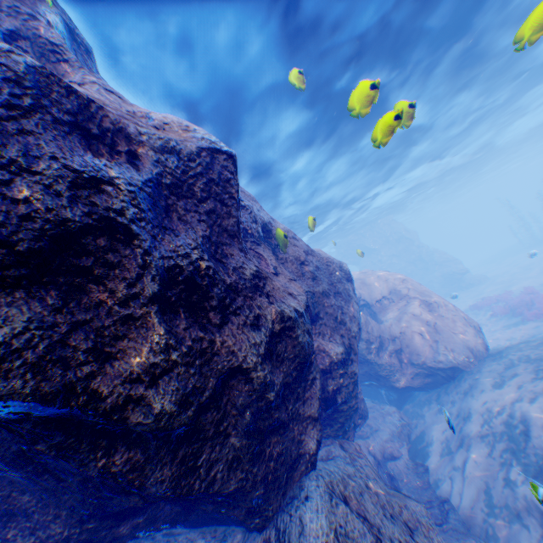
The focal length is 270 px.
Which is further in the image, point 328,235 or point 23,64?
point 328,235

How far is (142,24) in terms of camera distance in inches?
225

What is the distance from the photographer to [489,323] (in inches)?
690

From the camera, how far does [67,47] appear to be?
403 cm

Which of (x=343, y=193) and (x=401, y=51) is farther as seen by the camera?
(x=343, y=193)

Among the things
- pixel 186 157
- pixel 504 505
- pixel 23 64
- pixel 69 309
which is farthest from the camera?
pixel 504 505

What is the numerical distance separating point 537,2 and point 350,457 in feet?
58.5

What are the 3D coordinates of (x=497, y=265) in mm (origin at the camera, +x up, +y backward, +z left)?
(861, -36750, -30606)

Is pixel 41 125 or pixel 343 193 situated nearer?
pixel 41 125

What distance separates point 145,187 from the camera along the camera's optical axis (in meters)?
2.82

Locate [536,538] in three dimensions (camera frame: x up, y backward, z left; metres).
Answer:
(-4.50, -4.58, -4.47)

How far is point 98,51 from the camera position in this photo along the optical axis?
19.0 feet

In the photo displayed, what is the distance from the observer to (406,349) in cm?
1038

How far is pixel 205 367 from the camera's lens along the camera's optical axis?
2771mm

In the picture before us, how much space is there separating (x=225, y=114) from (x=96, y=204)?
806cm

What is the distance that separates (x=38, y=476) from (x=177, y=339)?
6.57 feet

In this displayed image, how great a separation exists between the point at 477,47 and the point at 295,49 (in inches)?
379

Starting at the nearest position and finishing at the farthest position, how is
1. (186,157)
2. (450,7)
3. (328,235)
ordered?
(186,157)
(450,7)
(328,235)

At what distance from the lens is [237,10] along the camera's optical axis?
6277 mm

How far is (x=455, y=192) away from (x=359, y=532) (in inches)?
2218

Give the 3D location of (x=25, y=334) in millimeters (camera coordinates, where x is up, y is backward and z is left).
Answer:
(-410, -1760, 1598)

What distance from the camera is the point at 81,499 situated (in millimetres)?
2996

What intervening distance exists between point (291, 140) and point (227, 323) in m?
10.9
